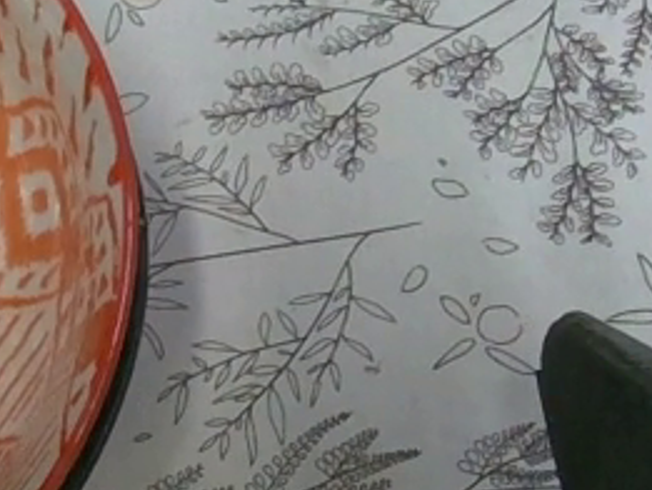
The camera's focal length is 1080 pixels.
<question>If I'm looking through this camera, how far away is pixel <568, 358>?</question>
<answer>0.141 meters.</answer>
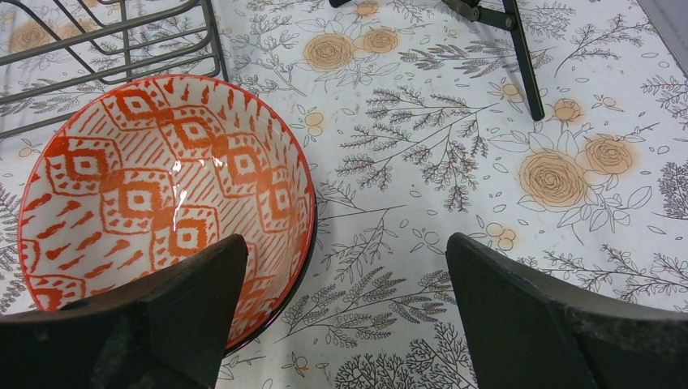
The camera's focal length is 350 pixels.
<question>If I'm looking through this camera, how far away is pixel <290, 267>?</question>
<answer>0.138 meters.</answer>
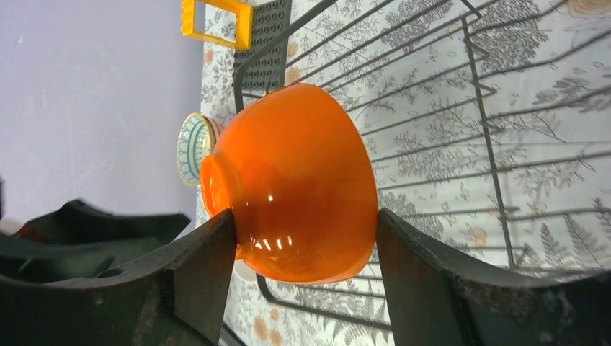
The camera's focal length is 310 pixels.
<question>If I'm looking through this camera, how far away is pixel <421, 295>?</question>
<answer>0.088 meters.</answer>
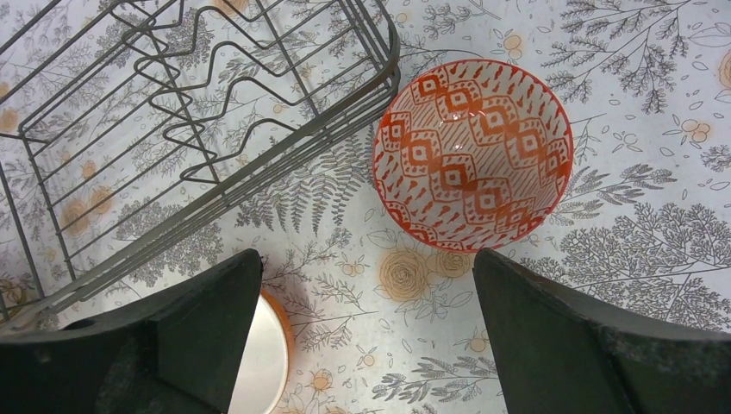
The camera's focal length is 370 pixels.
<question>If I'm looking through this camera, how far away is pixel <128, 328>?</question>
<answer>0.072 meters.</answer>
